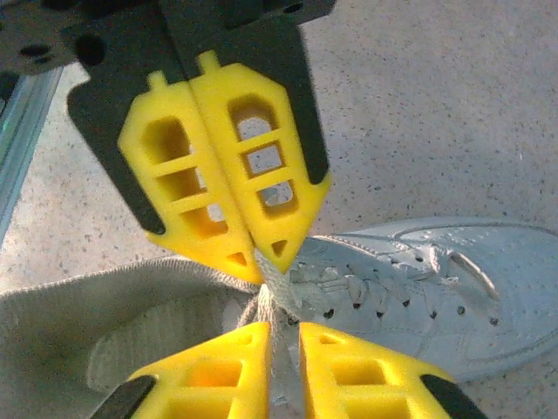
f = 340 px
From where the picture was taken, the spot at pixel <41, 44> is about 7.6 cm away.
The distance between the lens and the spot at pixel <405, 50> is 35.3 cm.
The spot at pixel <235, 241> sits 9.4 cm from the camera.
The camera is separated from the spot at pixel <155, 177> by 8.3 cm.
